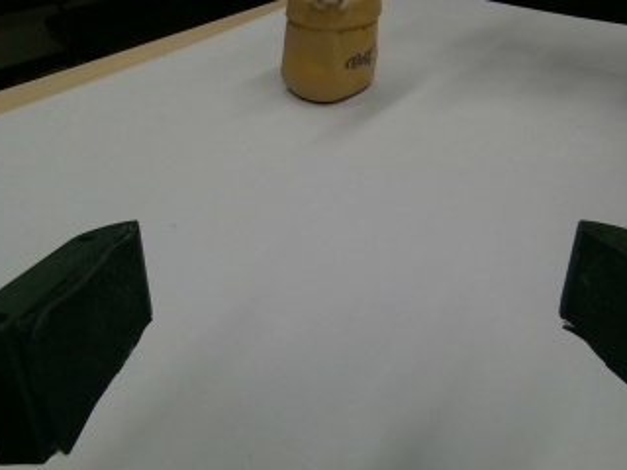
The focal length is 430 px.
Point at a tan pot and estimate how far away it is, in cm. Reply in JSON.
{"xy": [332, 51], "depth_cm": 33.1}
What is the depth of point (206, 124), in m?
0.336
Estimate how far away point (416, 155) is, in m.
0.306
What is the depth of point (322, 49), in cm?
33.1
